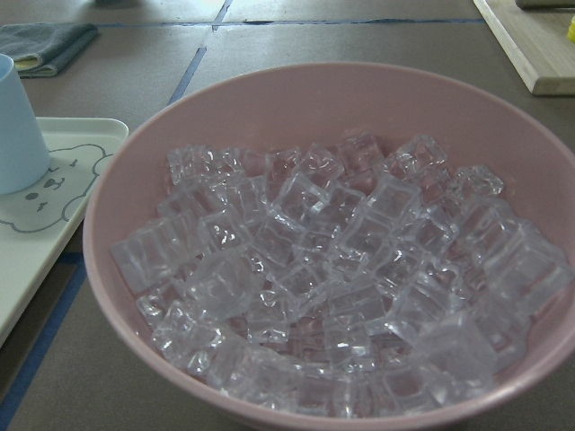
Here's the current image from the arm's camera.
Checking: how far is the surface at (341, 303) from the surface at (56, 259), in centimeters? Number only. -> 19.6
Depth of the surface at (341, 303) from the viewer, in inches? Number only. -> 7.2
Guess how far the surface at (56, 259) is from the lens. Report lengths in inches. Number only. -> 10.7
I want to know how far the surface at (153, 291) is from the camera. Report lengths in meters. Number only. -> 0.176
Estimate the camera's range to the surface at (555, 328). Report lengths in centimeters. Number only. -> 13.9
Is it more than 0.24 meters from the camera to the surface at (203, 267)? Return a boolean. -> False
